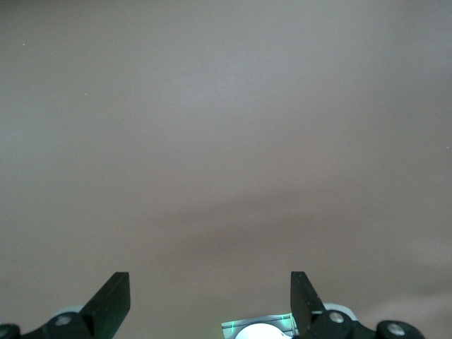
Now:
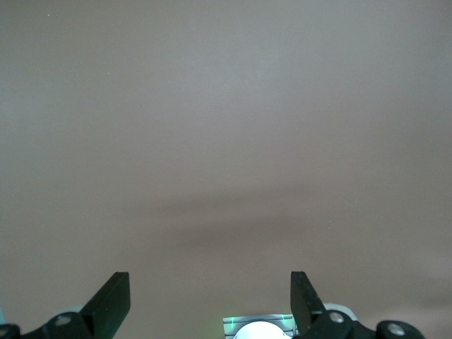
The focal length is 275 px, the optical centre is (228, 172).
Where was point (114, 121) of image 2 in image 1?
[101, 139]
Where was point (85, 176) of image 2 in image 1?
[78, 193]
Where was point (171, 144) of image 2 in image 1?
[156, 156]
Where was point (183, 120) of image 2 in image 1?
[165, 132]
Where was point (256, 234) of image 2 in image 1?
[246, 237]
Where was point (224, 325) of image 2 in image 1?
[224, 330]
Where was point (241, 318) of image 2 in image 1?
[241, 321]
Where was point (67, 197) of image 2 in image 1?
[62, 215]
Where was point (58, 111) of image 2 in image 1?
[47, 134]
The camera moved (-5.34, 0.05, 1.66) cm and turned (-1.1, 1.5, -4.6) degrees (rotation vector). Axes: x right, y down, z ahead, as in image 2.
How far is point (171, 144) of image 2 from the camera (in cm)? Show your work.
In image 1: (156, 156)
Lens distortion: small
With the camera's turn undone = (156, 156) rotated by (1.1, -1.5, 4.6) degrees = (150, 145)
Parallax in x = 150 - 171 = -21 px
Pixels from centre = 150 - 228 = -78 px
Depth = (focal length * move right - pixels from centre * move ahead) / parallax = (275 * (-5.34) - (-78) * 1.66) / (-21) = (-1468.5 - (-129.48)) / (-21) = -1339.02 / (-21) = 63.8 cm
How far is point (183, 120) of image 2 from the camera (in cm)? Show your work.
In image 1: (165, 132)
Lens distortion: small
With the camera's turn undone = (165, 132) rotated by (1.1, -1.5, 4.6) degrees = (161, 121)
Parallax in x = 161 - 183 = -22 px
Pixels from centre = 161 - 228 = -67 px
Depth = (focal length * move right - pixels from centre * move ahead) / parallax = (275 * (-5.34) - (-67) * 1.66) / (-22) = (-1468.5 - (-111.22)) / (-22) = -1357.28 / (-22) = 61.7 cm
